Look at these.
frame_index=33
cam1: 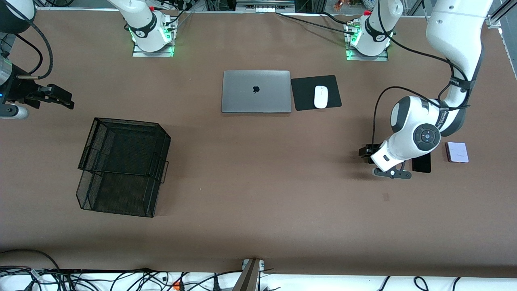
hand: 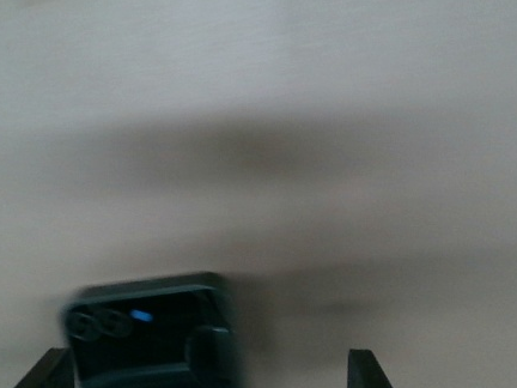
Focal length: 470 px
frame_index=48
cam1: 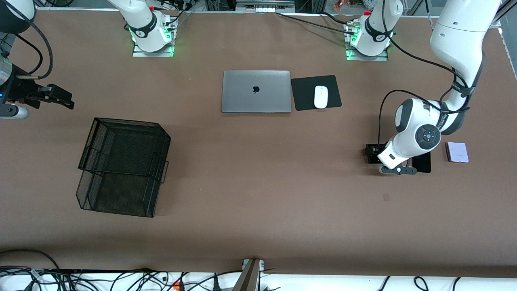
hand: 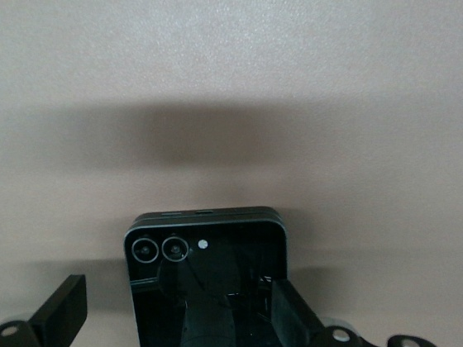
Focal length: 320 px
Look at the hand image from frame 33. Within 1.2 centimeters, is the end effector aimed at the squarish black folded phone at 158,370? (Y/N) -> N
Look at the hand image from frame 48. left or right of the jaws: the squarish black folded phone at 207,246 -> right
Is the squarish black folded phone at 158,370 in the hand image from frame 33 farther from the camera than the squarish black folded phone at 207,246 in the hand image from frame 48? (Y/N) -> Y
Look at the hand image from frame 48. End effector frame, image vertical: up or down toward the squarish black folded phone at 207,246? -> up
